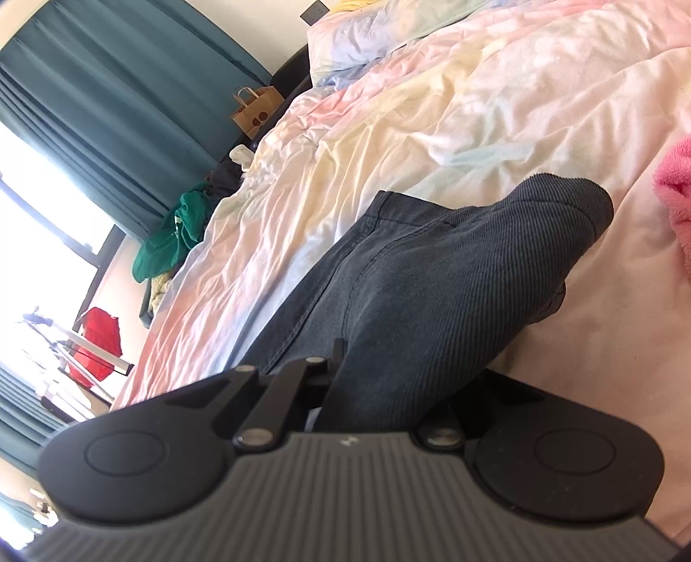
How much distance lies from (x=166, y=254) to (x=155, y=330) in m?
0.959

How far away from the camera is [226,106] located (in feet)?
5.413

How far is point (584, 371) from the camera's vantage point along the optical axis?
0.120m

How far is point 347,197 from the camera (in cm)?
39.0

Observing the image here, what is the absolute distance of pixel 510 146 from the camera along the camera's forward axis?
22.7 centimetres

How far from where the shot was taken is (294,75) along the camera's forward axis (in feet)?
4.985

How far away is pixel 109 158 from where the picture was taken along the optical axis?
1.299 meters

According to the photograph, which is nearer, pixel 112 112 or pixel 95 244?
pixel 112 112

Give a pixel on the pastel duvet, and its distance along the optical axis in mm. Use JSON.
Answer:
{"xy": [432, 108], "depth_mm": 369}

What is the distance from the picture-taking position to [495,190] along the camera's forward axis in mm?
212

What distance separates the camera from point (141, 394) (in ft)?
1.772

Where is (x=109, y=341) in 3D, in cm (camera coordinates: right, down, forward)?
(-113.7, 34.3, 117.2)

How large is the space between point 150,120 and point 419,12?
156.2 centimetres

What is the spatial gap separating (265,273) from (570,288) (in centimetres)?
36.7

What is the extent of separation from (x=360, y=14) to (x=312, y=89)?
10.26 inches

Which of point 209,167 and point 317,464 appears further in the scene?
point 209,167

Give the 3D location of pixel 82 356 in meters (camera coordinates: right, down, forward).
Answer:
(-1.210, 0.397, 1.029)
